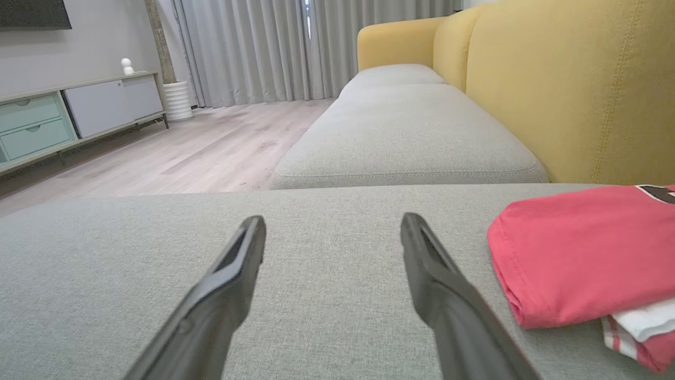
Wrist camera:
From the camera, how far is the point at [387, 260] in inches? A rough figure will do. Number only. 12
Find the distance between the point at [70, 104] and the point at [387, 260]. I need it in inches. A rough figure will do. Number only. 99
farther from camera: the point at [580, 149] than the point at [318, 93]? No.
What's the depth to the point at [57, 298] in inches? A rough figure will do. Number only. 12
